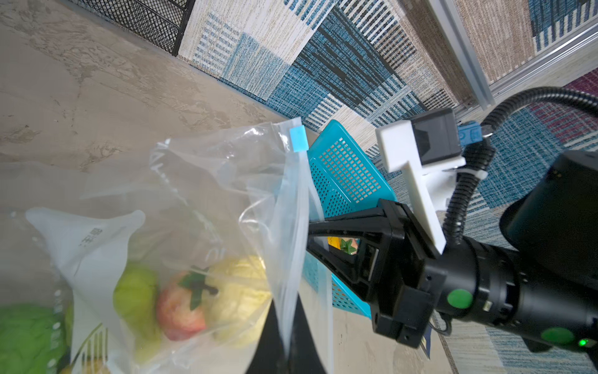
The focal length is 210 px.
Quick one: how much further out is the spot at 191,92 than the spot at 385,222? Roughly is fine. 10 inches.
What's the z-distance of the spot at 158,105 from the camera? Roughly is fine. 14 inches.
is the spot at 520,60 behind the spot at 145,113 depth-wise Yes.
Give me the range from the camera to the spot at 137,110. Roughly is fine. 13 inches.
